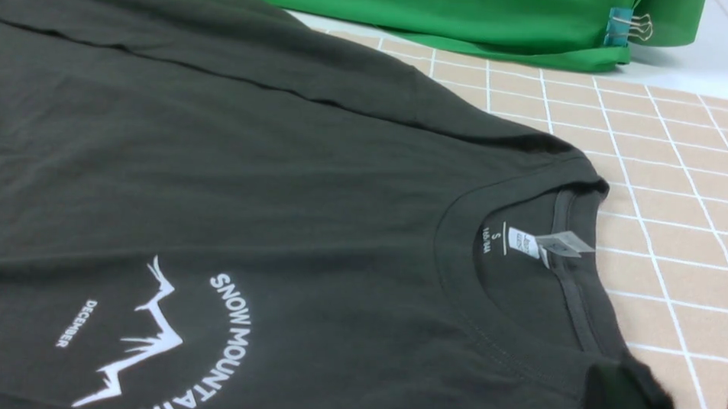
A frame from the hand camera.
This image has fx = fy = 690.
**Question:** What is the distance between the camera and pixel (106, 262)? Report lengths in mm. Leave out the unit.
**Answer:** 352

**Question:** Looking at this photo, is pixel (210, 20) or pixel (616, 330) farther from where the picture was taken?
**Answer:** pixel (210, 20)

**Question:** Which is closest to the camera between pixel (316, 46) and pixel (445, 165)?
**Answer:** pixel (445, 165)

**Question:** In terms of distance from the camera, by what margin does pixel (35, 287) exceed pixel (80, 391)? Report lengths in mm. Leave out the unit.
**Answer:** 46

